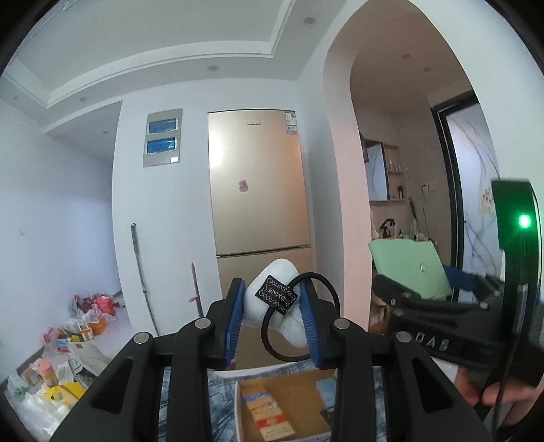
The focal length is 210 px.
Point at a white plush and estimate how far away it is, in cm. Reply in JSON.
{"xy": [277, 306], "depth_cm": 10.6}
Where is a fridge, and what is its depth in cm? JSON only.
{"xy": [260, 184], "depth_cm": 110.3}
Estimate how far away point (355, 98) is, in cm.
171.2
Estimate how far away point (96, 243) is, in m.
2.36
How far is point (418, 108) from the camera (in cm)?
154.2
